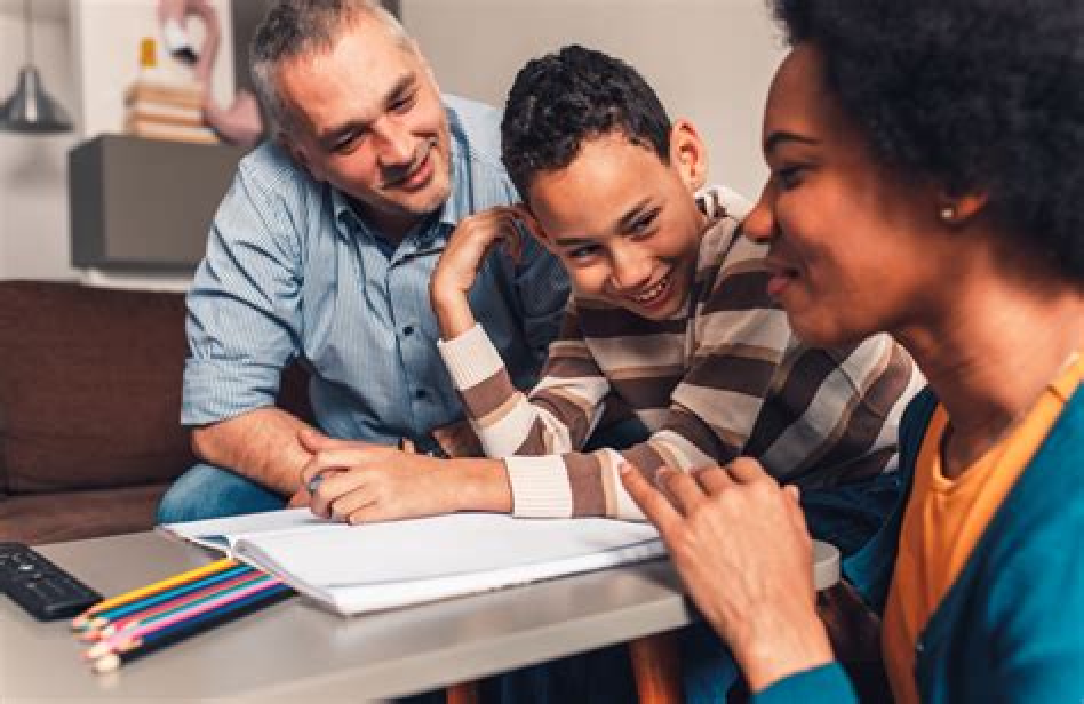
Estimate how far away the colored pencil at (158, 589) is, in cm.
68.3
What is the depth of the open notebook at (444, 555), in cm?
76.5
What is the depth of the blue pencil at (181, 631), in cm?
62.7
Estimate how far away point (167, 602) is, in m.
0.66
